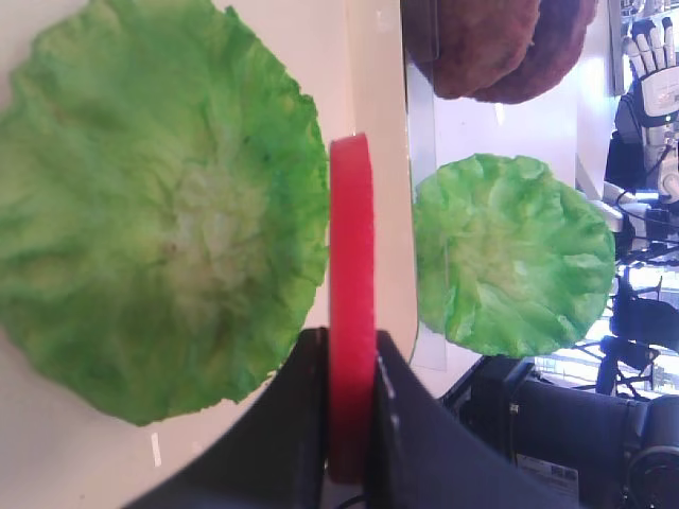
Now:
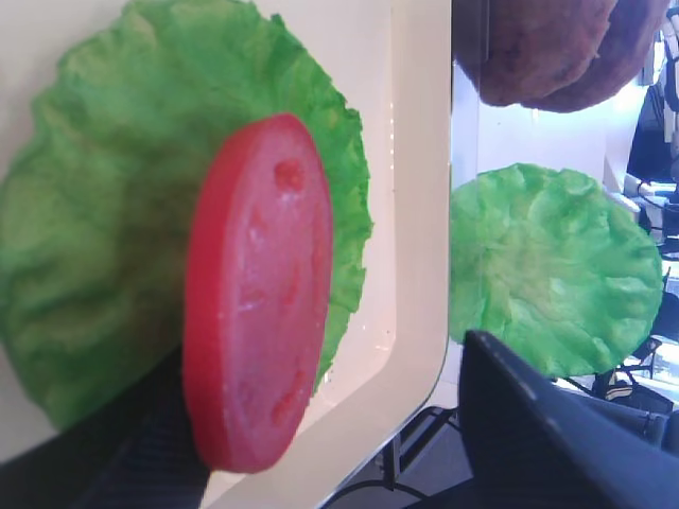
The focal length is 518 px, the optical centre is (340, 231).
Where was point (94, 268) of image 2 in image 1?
[68, 226]
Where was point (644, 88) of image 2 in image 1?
[616, 99]
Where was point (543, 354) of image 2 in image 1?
[513, 336]
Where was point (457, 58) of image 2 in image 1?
[412, 57]
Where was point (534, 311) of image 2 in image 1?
[501, 293]
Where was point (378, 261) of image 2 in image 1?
hidden
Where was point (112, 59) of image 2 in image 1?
[80, 41]
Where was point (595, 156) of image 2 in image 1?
[563, 159]
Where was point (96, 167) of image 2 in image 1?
[67, 134]
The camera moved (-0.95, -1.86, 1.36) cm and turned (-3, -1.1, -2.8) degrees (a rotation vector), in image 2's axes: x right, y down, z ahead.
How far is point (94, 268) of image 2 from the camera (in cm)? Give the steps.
Match in image 1: (68, 226)
Lens distortion: small
Corrected for the turn = (68, 226) rotated by (3, 1.1, 2.8) degrees = (81, 186)
Shift in y = 186 − 268 = -82 px
Pixels from centre = 186 − 231 = -45 px
Depth = (focal length × move down − pixels from centre × move ahead) / shift = (518 × (-1.86) − (-45) × 1.36) / (-82) = (-963.48 − (-61.2)) / (-82) = -902.28 / (-82) = 11.0 cm
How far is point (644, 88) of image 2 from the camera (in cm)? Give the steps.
Match in image 1: (616, 99)
Lens distortion: small
Corrected for the turn = (616, 99) rotated by (3, 1.1, 2.8) degrees = (640, 82)
Shift in y = 82 − 88 = -6 px, too small to triangulate
Estimated depth ≈ 109.5 cm
